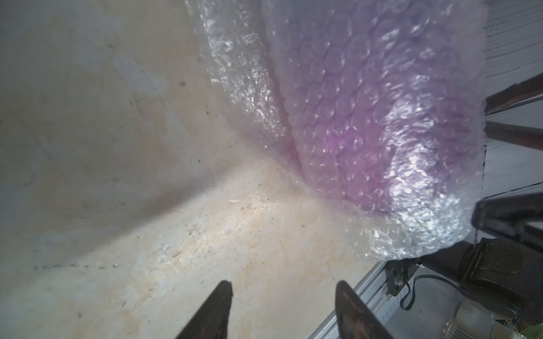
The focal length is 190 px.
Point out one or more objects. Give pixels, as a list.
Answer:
- wrapped vase (367,123)

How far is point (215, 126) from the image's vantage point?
13.0 centimetres

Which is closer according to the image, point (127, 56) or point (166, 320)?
point (127, 56)

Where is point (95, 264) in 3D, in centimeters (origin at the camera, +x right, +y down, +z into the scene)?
(-10.4, 5.0, 11.0)

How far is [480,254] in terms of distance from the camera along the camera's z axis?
26.1 centimetres

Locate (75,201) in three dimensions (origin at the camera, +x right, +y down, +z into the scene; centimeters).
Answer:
(-10.5, 1.4, 10.0)

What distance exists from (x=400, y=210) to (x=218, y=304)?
0.305 ft

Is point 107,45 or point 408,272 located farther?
point 408,272

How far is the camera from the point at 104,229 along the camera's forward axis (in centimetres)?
10.9

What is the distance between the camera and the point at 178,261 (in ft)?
0.441

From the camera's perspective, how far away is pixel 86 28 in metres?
0.091

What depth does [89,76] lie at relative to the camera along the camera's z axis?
0.094 meters

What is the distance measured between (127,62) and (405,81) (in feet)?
0.436

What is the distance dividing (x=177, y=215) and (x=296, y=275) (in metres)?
0.138

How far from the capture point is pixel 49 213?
96 mm

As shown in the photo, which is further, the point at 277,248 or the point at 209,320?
the point at 277,248

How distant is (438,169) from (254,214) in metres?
0.122

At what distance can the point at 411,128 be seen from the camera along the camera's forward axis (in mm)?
77
